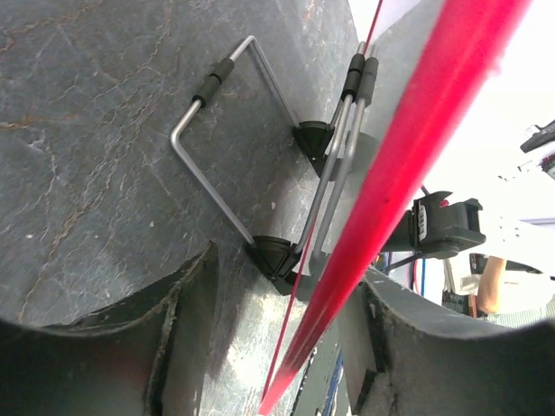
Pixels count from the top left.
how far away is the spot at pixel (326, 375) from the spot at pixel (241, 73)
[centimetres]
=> around 31.1 cm
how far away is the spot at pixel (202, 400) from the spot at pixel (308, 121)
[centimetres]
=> around 26.8 cm
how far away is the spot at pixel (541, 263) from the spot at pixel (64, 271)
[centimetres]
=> around 58.8 cm
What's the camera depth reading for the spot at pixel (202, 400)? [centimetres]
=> around 21.8 cm
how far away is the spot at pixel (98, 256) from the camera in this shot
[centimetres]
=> around 17.1 cm
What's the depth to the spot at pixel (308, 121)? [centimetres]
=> around 36.6 cm
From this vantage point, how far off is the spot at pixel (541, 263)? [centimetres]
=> around 50.1 cm
